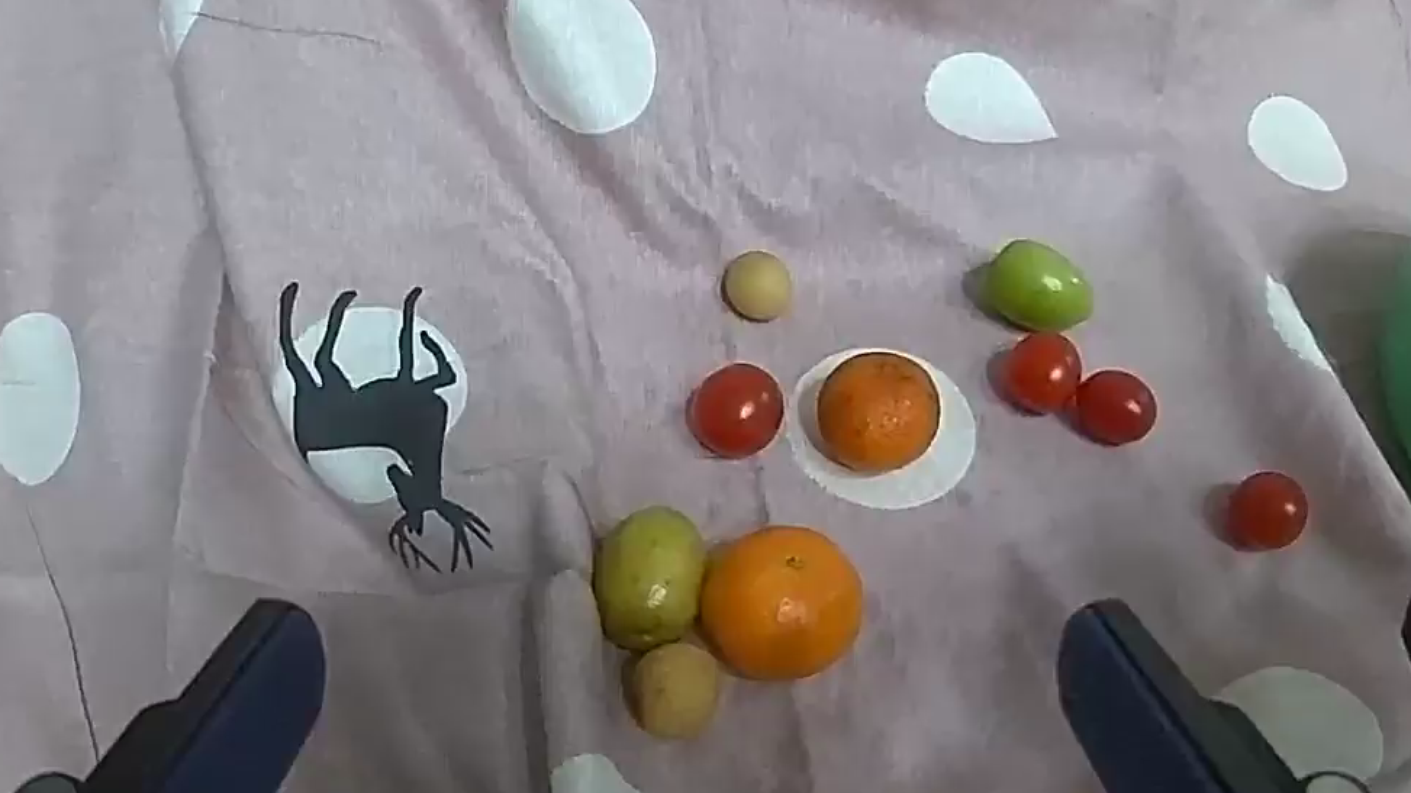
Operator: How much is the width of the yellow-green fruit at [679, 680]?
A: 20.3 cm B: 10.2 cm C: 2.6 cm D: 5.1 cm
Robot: C
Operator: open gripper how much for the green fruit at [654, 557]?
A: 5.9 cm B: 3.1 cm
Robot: B
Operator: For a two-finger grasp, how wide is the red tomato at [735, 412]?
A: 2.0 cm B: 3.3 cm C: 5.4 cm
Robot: B
